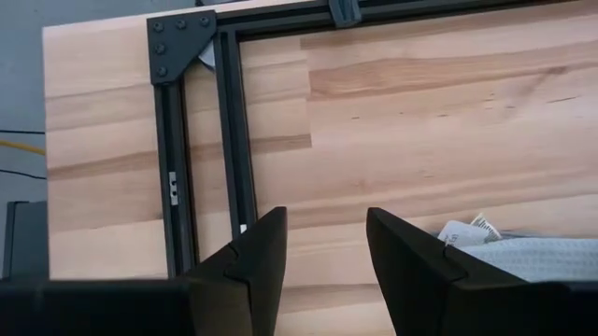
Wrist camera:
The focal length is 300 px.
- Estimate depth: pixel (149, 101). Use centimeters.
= 27.7
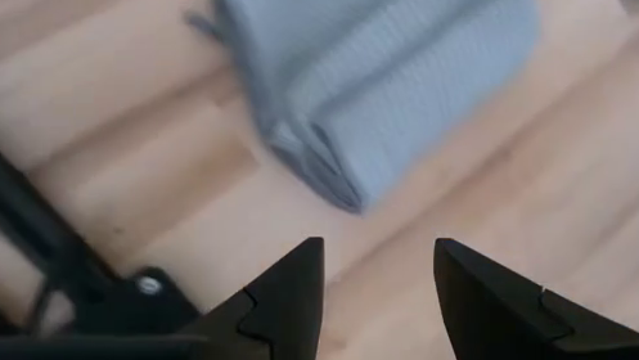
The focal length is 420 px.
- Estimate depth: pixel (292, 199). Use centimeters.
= 26.4
